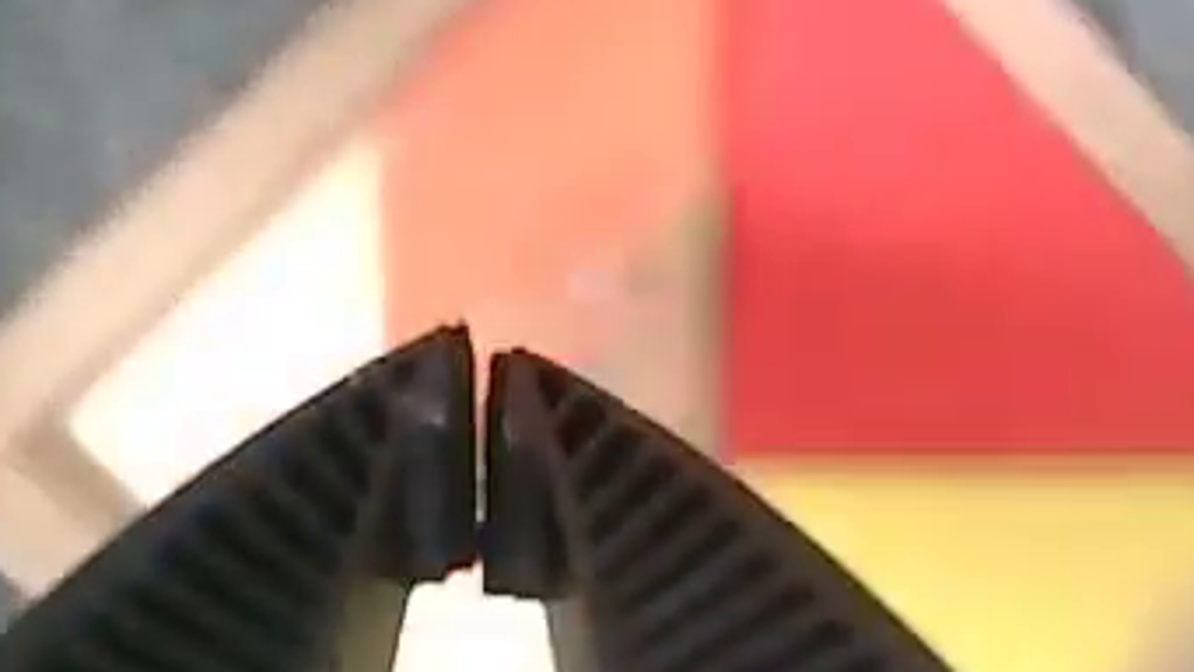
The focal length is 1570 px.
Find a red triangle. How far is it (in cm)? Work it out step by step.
Position in the image: (954, 288)
Edges: (734, 448), (1067, 139)
Size in the image = √((1067 − 734)² + (448 − 139)²) = 454 px
True size ≈ 4.8 cm
Depth = focal length × true size ÷ size in the image = 1570 × 4.8 ÷ 454 = 16.6 cm
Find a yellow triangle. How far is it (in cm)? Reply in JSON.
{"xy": [1062, 582], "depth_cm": 17.5}
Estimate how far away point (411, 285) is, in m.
0.171
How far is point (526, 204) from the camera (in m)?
0.170
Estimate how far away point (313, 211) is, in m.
0.170
